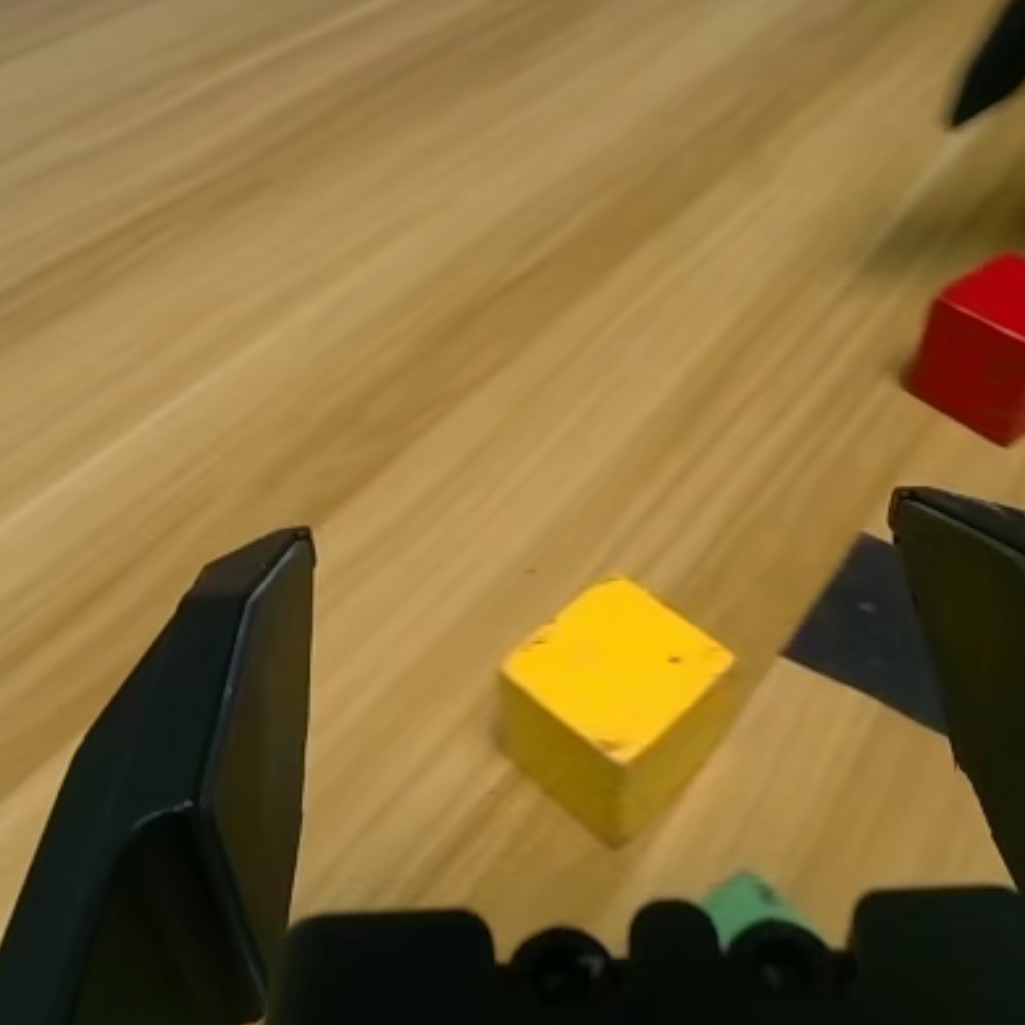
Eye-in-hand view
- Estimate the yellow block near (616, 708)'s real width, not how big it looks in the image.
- around 51 mm
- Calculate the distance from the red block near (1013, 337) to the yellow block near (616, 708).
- around 177 mm
